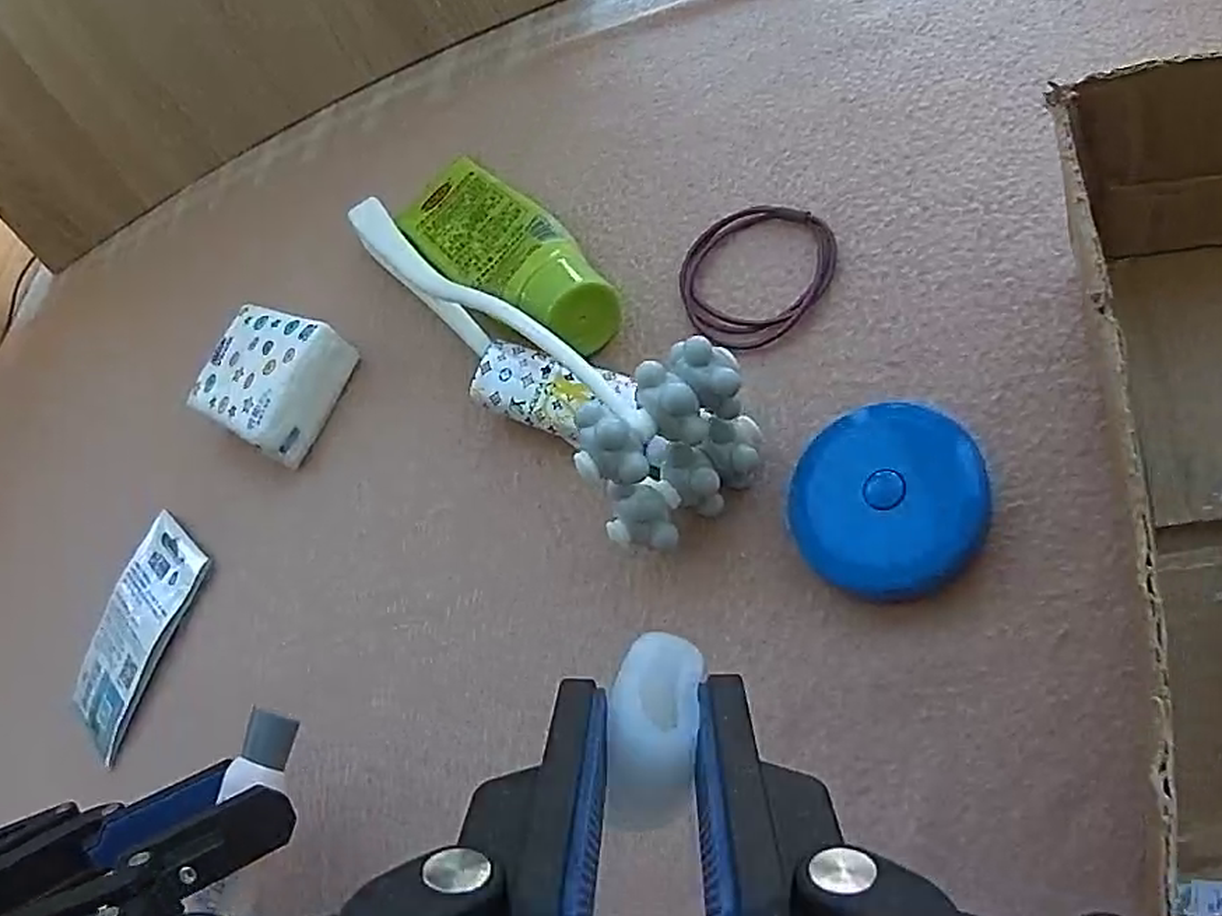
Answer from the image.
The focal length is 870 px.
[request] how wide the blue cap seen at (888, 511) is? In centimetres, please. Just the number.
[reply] 4.9
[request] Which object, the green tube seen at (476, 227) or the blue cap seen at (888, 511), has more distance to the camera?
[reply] green tube
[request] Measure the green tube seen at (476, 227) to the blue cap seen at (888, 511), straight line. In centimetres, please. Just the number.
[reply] 20.2
